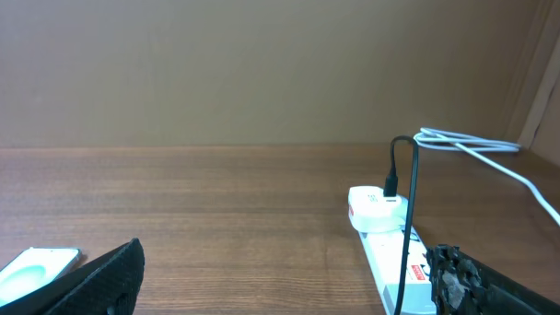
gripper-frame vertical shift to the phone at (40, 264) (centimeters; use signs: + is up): -18
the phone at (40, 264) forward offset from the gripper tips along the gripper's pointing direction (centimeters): 17
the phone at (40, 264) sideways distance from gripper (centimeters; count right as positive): -27
